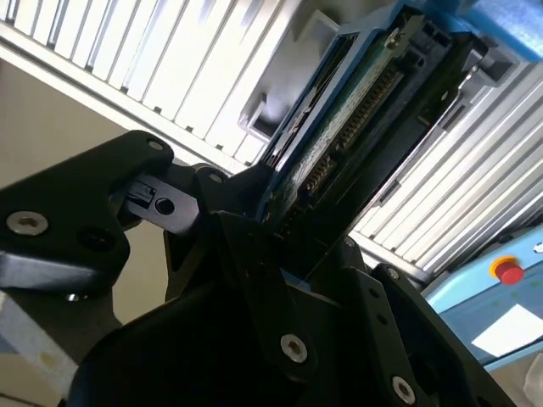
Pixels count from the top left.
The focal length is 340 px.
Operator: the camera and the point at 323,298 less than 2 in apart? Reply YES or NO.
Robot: NO
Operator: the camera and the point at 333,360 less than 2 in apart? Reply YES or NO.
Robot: NO
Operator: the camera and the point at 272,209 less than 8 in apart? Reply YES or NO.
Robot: YES
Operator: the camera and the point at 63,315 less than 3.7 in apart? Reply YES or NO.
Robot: YES
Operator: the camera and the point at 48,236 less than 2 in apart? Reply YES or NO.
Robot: NO
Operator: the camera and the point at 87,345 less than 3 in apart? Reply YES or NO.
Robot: YES
